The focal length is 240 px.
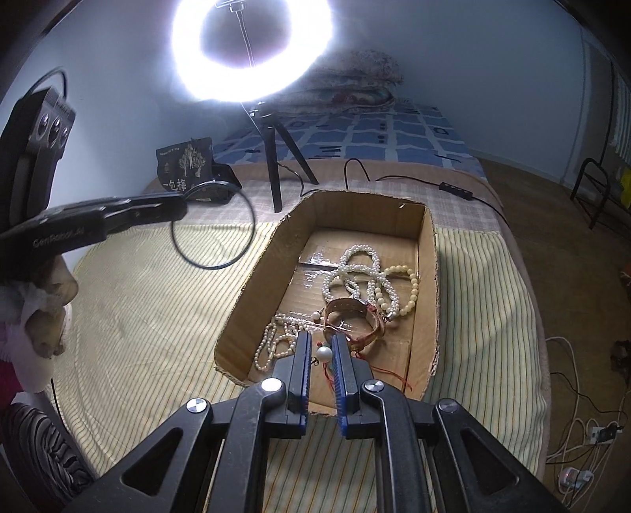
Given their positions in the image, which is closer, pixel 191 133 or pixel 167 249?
pixel 167 249

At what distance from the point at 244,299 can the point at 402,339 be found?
0.165m

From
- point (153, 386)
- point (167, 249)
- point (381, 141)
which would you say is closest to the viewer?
point (153, 386)

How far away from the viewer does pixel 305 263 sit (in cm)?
31.9

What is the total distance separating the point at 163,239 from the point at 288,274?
316mm

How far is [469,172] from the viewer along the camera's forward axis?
48.7 cm

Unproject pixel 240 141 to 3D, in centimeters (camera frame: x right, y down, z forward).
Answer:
(-31.8, -54.9, 85.8)

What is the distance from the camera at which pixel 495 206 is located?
38.0cm

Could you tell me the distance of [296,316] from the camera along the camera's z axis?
0.271m

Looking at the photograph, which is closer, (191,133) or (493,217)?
(493,217)

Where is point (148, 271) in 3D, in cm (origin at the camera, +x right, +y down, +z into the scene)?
(-31.3, -0.5, 37.3)

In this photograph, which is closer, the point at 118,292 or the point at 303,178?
the point at 118,292

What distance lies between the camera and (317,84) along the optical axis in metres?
0.850

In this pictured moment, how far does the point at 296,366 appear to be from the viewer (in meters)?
0.092

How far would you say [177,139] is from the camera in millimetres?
702

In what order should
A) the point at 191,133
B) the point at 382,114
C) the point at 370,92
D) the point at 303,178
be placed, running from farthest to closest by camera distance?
the point at 382,114 > the point at 370,92 > the point at 191,133 > the point at 303,178

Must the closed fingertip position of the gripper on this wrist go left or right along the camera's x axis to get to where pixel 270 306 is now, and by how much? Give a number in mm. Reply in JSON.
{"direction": "left", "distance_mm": 54}

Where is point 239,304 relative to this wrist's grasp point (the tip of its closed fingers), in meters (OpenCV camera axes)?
(-0.075, -0.008, 0.094)

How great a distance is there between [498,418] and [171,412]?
35.3 centimetres

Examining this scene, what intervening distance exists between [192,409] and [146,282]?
0.390m

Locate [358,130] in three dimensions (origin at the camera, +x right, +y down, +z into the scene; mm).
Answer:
(148, -518, 754)

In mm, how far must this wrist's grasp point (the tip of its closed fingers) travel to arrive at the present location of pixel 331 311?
125

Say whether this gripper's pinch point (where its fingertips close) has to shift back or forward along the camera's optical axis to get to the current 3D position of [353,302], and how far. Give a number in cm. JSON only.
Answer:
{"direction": "forward", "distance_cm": 12.8}

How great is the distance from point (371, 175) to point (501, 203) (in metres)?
0.307

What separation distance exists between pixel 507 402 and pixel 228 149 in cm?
103.4

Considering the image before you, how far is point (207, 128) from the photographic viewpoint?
834 mm

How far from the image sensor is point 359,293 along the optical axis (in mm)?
273
